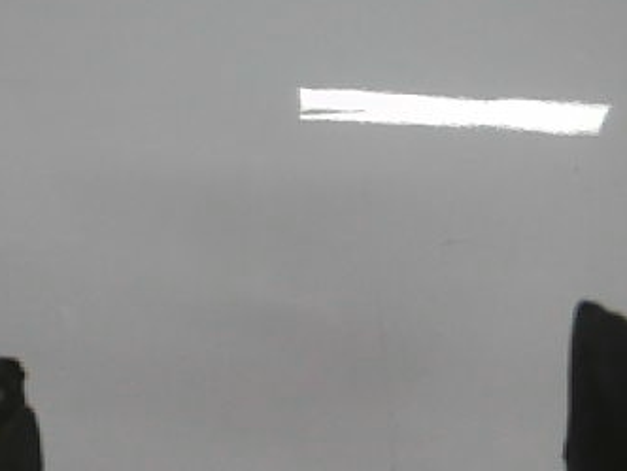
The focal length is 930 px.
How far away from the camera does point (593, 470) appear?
11.2 centimetres

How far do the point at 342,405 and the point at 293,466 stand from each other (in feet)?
0.11

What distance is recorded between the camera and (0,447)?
0.335 feet

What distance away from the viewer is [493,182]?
366mm

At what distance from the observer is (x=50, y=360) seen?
38.4 centimetres

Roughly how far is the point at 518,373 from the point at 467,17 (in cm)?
14.0

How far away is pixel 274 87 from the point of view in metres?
0.37

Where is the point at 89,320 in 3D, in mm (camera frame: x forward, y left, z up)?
(381, 91, -34)

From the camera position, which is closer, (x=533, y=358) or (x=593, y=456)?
(x=593, y=456)

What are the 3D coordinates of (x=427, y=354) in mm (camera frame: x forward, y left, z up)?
(373, -45, -47)

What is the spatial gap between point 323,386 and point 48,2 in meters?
0.19

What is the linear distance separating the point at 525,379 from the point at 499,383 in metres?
0.01

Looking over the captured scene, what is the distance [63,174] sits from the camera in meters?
0.37

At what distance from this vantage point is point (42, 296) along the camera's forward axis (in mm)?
381

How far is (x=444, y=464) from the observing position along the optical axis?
0.38 meters

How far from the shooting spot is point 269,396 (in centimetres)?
38.0

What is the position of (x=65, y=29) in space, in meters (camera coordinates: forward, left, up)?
(0.368, 0.100, 0.083)

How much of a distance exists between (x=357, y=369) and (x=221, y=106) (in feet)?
0.39

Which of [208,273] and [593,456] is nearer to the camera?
[593,456]

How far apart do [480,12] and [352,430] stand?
0.17m
